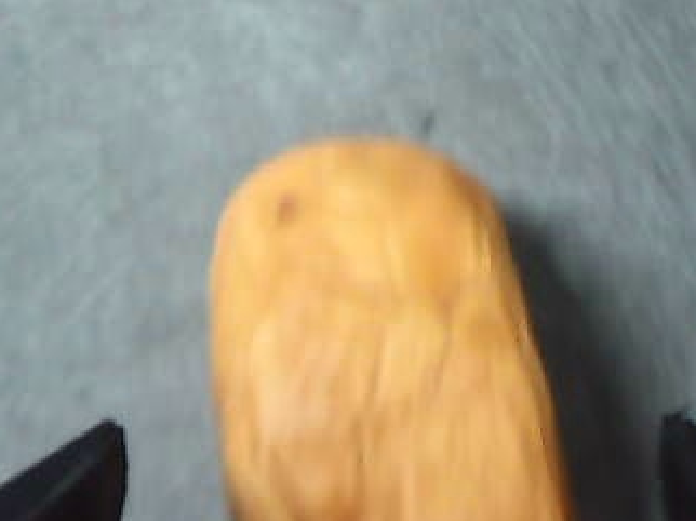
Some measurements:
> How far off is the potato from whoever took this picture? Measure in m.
approx. 0.124 meters
